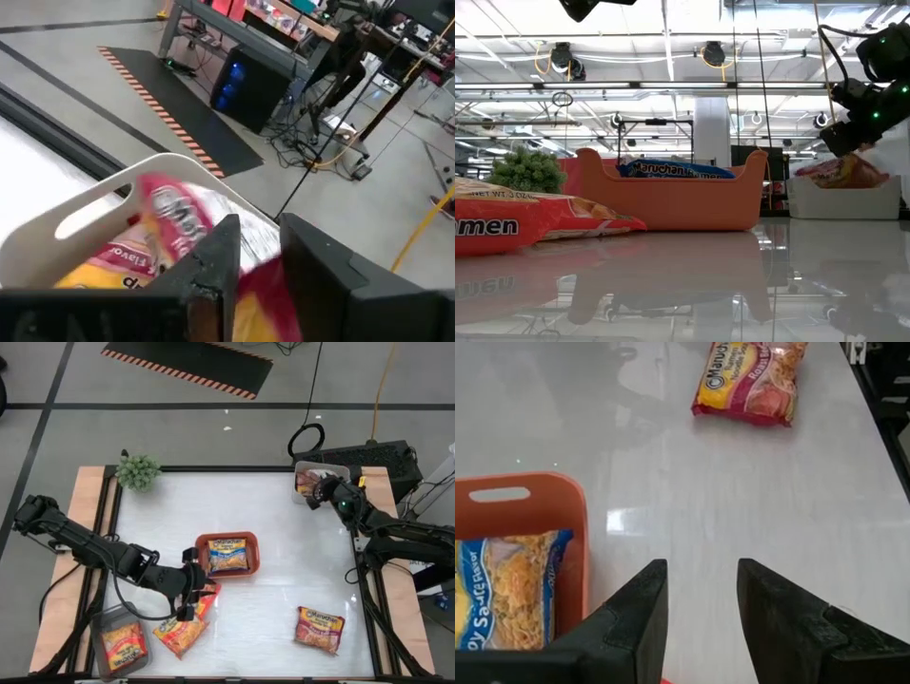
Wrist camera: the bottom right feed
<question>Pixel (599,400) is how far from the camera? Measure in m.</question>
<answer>Pixel (599,400) sits about 0.424 meters away.</answer>
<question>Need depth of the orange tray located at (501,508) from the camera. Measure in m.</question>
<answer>It's 0.289 meters away.</answer>
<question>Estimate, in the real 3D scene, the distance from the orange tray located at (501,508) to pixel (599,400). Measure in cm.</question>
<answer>I get 19.1 centimeters.</answer>
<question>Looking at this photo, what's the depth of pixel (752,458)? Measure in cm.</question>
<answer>38.1 centimeters, roughly.</answer>
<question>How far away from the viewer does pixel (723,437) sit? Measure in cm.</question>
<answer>The depth is 39.5 centimeters.</answer>
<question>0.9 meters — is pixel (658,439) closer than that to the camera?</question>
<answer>yes</answer>
